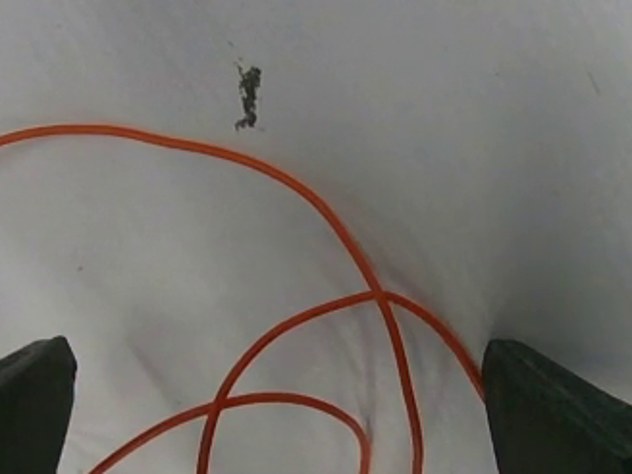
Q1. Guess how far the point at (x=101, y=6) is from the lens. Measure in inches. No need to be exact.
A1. Estimated at 6in.

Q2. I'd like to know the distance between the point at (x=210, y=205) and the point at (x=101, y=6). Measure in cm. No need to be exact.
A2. ~4cm

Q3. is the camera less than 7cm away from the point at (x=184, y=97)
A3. No

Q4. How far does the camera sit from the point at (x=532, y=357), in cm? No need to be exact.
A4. It's about 13cm away.

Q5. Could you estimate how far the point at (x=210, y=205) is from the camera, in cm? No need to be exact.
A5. It's about 15cm away.

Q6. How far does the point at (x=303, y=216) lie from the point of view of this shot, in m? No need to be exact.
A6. Depth: 0.15m.

